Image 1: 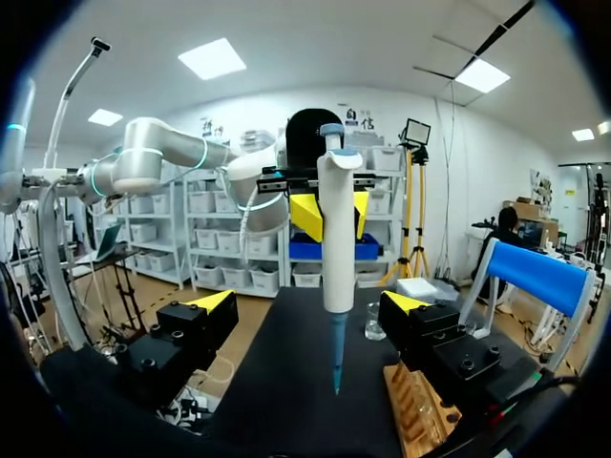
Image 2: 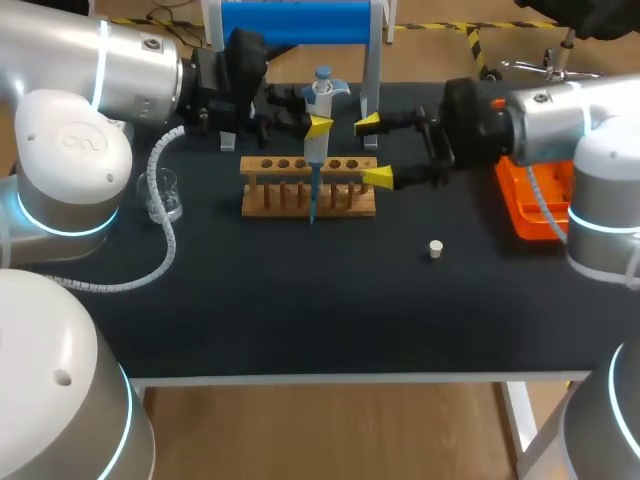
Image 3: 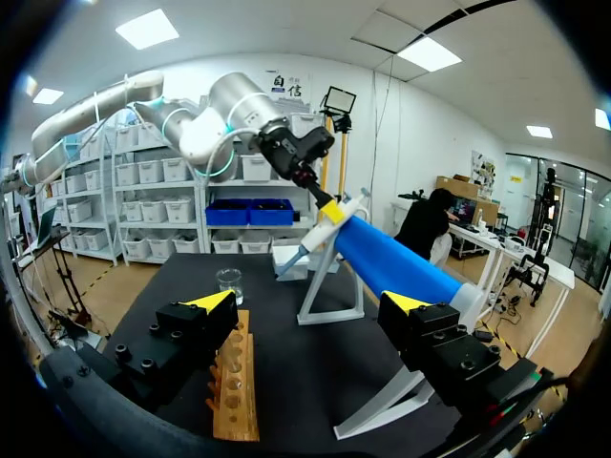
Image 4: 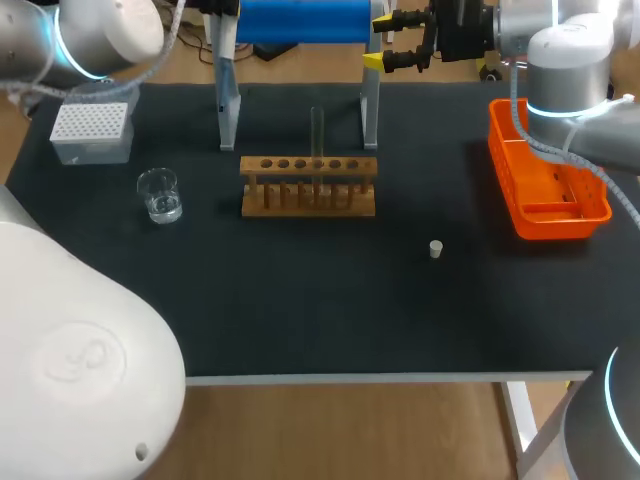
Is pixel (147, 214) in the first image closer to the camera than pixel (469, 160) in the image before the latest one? yes
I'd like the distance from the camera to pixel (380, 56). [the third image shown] around 1.7 meters
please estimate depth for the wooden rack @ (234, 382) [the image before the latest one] around 0.2 meters
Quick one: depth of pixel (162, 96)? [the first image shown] around 1.9 meters
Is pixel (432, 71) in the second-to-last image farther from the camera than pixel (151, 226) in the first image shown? no
